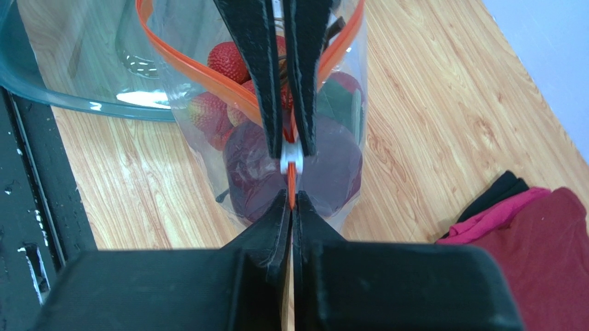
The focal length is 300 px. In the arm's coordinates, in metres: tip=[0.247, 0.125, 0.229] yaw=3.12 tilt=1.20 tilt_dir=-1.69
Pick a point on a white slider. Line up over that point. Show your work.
White slider: pixel (291, 155)
Going straight down, the gripper lands at: (246, 232)
Error right in the picture ~ -0.007 m (measured parallel to the ground, though from here the point appears right of the landing spot)
Error up in the picture ~ 0.010 m
Picture right, in the arm's axes = (cos(yaw), sin(yaw)) = (cos(3.12), sin(3.12)) = (-1.000, 0.022)
Picture up, in the arm's axes = (-sin(yaw), cos(yaw)) = (-0.022, -1.000)
Move = error right * picture right + error up * picture up = -0.007 * (-1.000, 0.022) + 0.010 * (-0.022, -1.000) = (0.007, -0.010) m
Target = tip + move = (0.247, 0.125) + (0.007, -0.010) = (0.254, 0.115) m
Length of the move = sqrt(0.007**2 + (-0.010)**2) = 0.012 m
Already lined up (within 0.02 m)? 0.012 < 0.02, so yes
